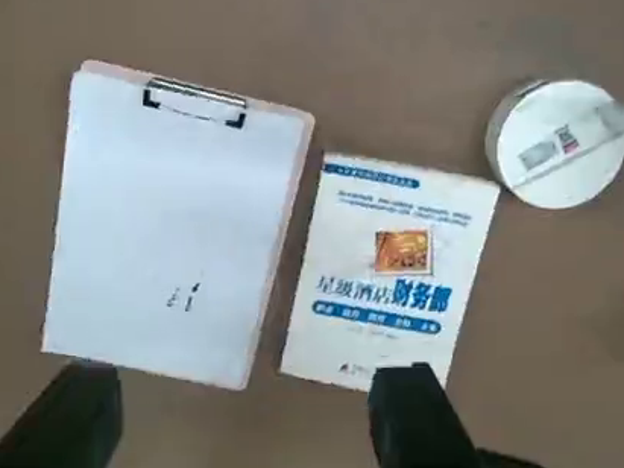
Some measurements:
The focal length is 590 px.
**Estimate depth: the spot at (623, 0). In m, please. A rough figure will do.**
About 0.52 m

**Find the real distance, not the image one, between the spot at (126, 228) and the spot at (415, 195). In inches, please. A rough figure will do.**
About 11 in

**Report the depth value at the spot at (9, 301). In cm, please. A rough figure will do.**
About 60 cm

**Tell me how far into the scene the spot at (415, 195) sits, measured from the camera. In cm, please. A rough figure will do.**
About 56 cm

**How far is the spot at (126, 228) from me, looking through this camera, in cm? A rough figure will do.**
About 57 cm

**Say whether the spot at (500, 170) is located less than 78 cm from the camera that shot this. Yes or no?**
Yes

